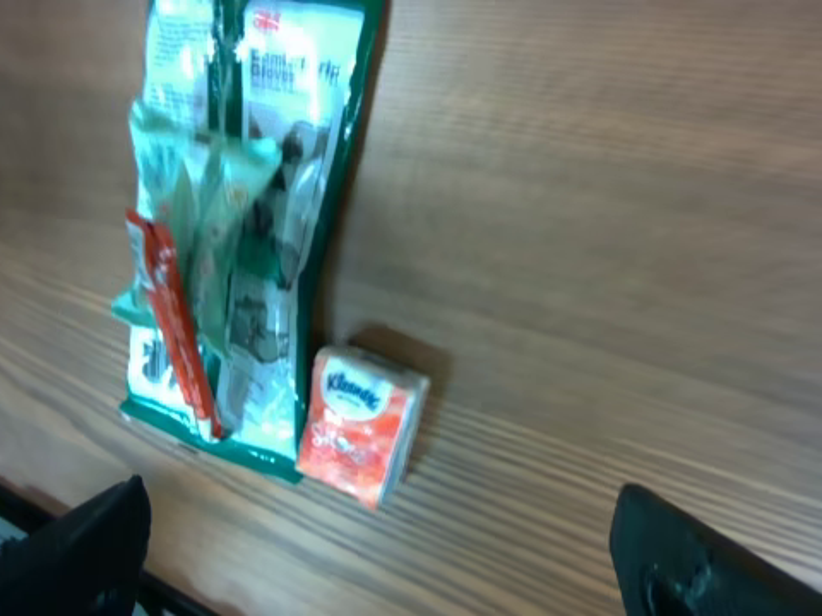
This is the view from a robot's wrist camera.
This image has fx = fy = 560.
[INFO] depth to the packet near (369, 392): 266 millimeters
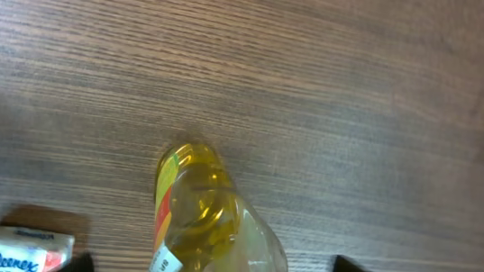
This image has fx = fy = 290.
[INFO] depth to the packet near (14, 253): 175 millimeters
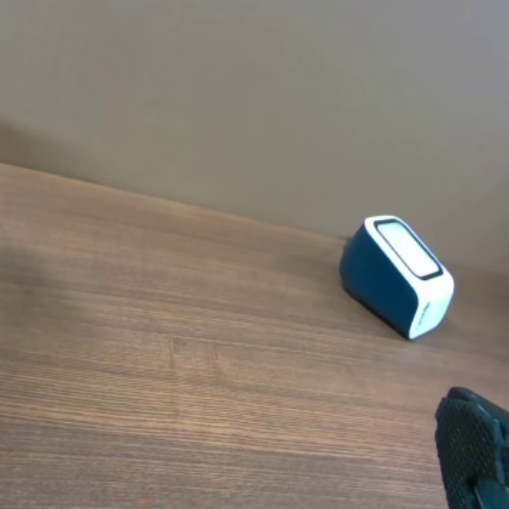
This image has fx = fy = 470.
[INFO] depth to the small box near (398, 279): 486 millimeters
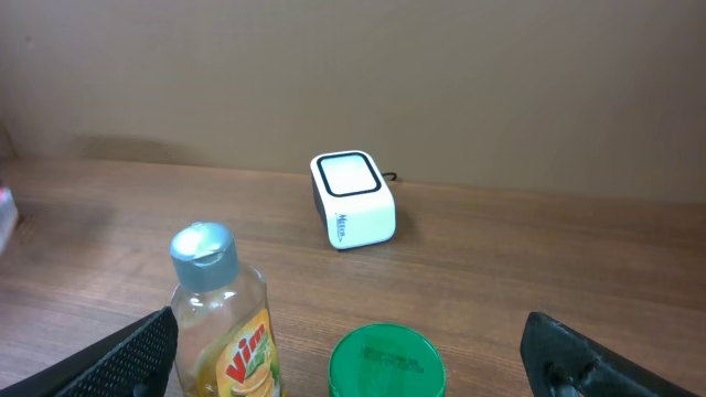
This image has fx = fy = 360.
[INFO] depth to the bottle near (226, 362): 192 millimeters
